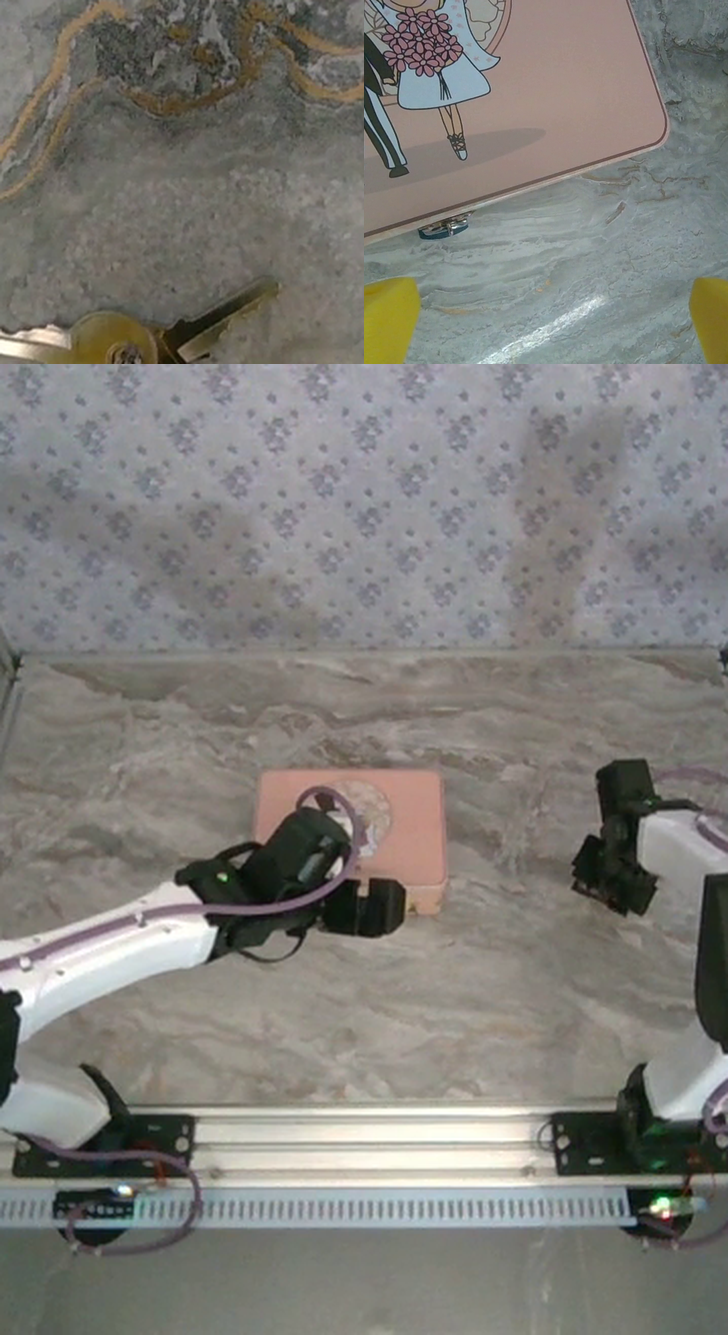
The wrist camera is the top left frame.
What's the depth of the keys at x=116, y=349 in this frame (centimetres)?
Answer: 9.5 cm.
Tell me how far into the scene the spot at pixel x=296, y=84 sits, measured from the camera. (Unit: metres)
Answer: 0.090 m.
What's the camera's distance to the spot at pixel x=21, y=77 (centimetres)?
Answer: 9.1 cm.
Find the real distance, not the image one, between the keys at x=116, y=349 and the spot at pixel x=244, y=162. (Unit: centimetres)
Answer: 3.3 cm.
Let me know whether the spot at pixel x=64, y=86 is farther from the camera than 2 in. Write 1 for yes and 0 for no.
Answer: 1
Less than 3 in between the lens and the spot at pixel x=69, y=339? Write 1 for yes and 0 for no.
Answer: 0
